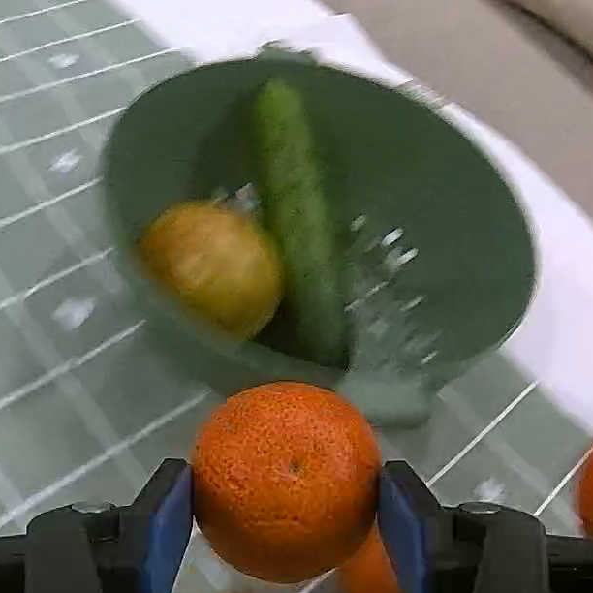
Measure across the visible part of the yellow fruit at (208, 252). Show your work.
Actual size ≈ 6.4 cm
Edges: (162, 213), (275, 310)
Size in the image = √((275 - 162)² + (310 - 213)²) = 149 px
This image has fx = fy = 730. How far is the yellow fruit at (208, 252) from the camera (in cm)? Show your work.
Depth = focal length × actual size / size in the image = 730 × 6.4 / 149 = 31.4 cm
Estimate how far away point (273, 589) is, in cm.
27.3
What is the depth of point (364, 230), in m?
0.403
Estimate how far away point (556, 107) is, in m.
0.546
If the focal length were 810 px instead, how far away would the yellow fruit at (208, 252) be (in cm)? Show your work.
Depth = focal length × actual size / size in the image = 810 × 6.4 / 149 = 34.8 cm
